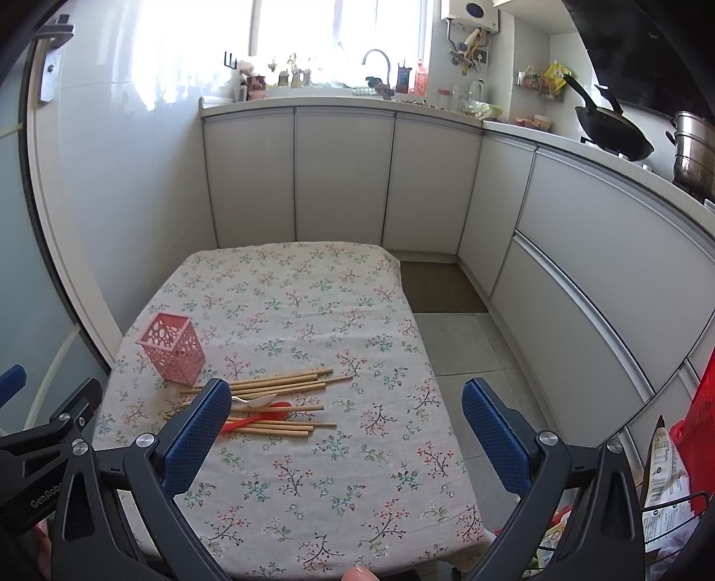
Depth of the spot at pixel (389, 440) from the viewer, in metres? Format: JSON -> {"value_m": 0.358}
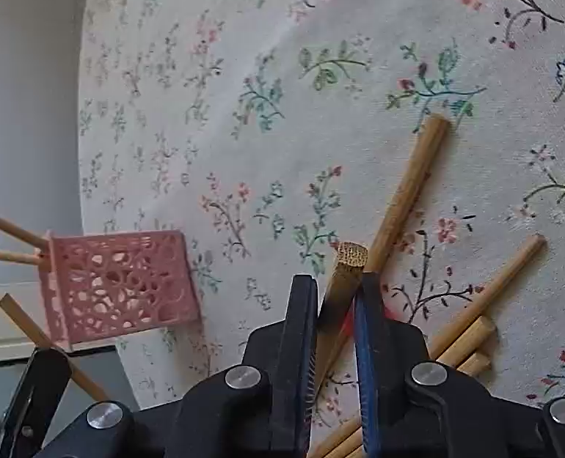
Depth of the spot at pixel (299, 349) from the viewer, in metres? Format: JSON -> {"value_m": 0.092}
